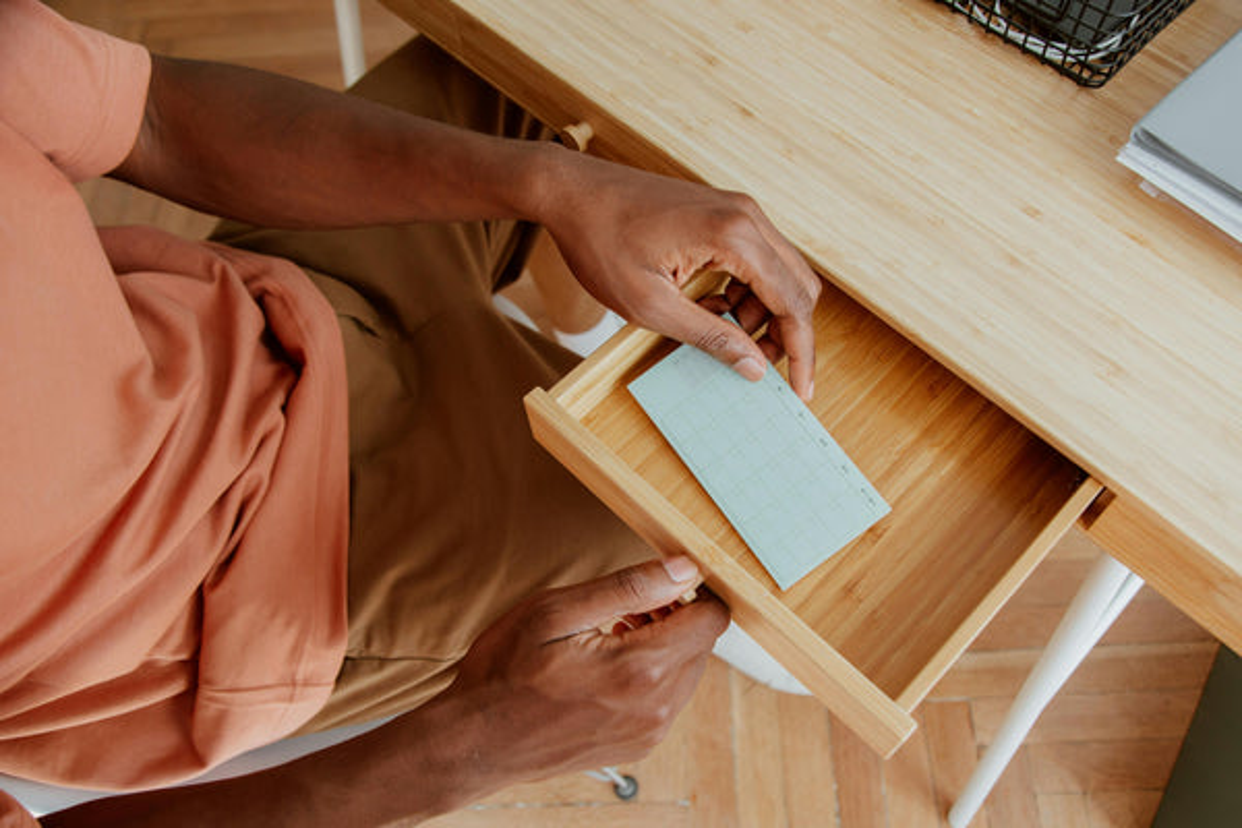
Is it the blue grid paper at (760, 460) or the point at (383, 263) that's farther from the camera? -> The point at (383, 263)
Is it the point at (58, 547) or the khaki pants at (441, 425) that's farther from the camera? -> The khaki pants at (441, 425)
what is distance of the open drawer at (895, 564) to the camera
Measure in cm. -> 87.2 cm
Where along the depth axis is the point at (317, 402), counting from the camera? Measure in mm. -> 918 mm
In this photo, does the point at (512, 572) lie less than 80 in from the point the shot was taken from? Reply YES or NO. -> YES
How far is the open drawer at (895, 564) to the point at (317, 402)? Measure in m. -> 0.358 m
